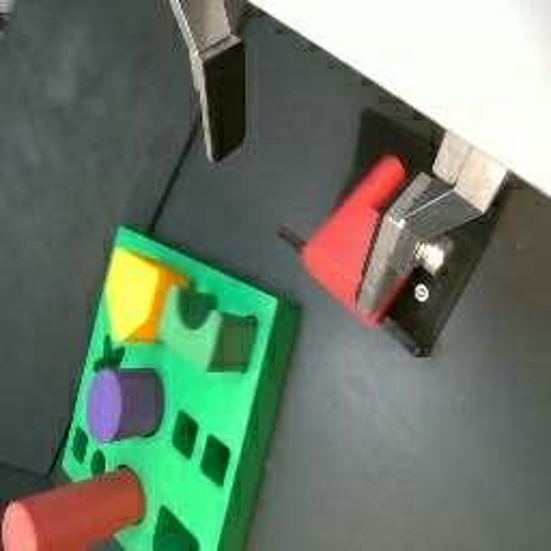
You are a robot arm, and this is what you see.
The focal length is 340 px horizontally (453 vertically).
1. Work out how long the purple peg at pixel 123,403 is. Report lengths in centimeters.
6.5 centimeters.
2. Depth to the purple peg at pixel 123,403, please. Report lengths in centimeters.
29.4 centimeters.
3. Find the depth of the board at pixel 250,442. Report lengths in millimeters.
297 millimeters.
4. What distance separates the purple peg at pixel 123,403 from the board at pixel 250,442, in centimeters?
11.4 centimeters.
